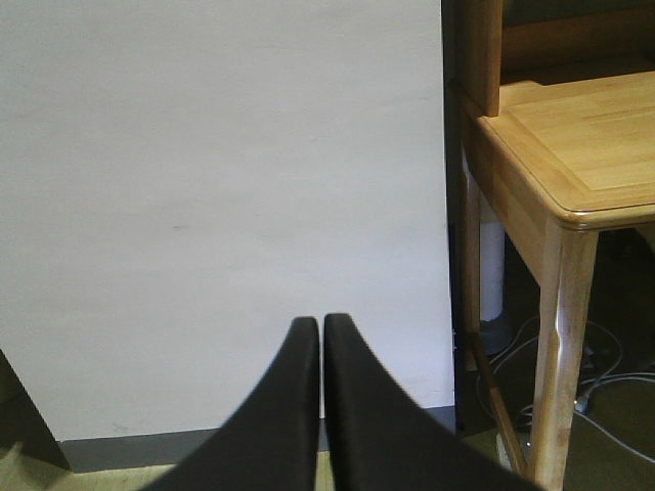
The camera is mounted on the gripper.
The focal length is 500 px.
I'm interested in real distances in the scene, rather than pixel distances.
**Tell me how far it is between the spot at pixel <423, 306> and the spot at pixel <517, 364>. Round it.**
Somewhere around 52 centimeters.

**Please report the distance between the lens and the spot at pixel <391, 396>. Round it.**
It's 8 centimeters away.

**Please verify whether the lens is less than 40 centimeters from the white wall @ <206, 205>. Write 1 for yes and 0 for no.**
0

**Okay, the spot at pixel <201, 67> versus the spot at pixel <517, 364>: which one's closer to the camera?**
Closer: the spot at pixel <201, 67>

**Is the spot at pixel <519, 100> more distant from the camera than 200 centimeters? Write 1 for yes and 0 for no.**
0

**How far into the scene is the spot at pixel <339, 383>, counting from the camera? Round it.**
9 centimeters or so.

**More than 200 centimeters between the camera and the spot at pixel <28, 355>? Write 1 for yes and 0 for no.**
0

